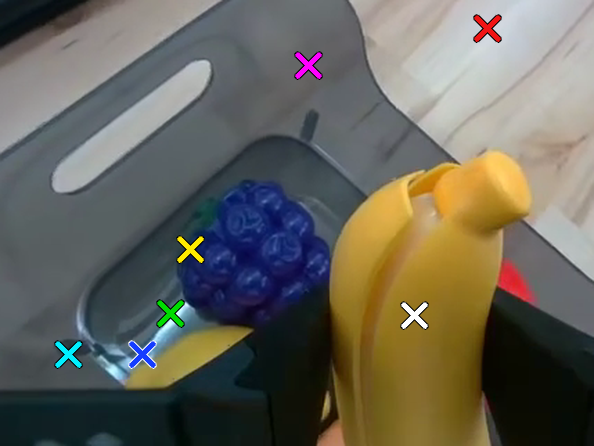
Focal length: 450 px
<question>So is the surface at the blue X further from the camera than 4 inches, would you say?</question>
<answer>yes</answer>
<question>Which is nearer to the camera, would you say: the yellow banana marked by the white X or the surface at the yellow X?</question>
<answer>That would be the yellow banana marked by the white X.</answer>
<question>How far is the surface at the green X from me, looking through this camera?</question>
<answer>About 7.1 inches.</answer>
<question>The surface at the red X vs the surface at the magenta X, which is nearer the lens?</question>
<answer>The surface at the magenta X is nearer the lens.</answer>
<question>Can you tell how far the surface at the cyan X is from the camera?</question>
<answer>6.2 inches from the camera.</answer>
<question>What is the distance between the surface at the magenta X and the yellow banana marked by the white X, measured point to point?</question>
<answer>About 4.5 inches, straight-line.</answer>
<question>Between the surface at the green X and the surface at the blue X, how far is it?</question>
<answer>Straight line: 0.7 inches.</answer>
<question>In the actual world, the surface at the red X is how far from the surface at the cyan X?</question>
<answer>I'd say 10.3 inches.</answer>
